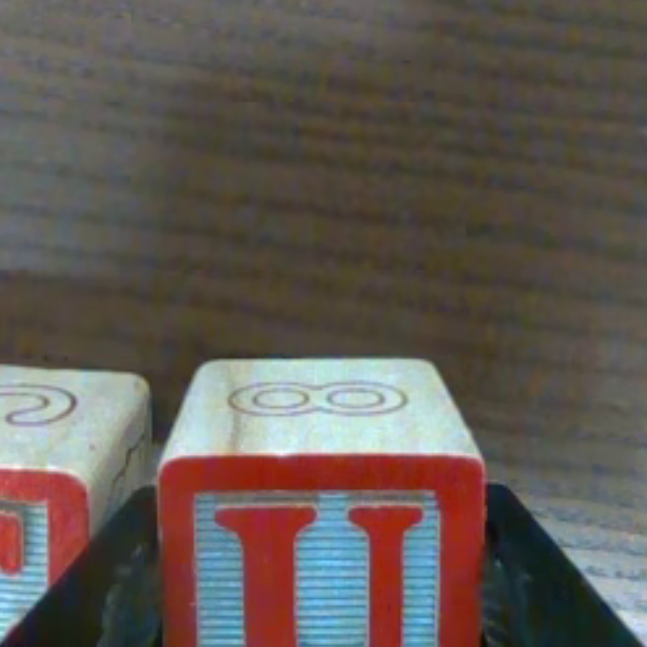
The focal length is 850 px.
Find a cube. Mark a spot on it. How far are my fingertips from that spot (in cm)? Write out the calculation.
Where the fingertips would meet: pixel (296, 540), depth ~ 9.5 cm
Cube: pixel (318, 470), depth ~ 7.5 cm
Ahead = object depth - fingertip depth = 7.5 - 9.5 = -2.0 cm
Right of the fingertips ~ 0.2 cm
Down from the fingertips ~ -1.3 cm
Total distance = sqrt(ahead**2 + right**2 + down**2) = sqrt((-2.0)**2 + 0.2**2 + (-1.3)**2) = 2.4 cm
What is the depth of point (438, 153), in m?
0.103
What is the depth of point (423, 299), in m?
0.106
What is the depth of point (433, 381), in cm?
9.7
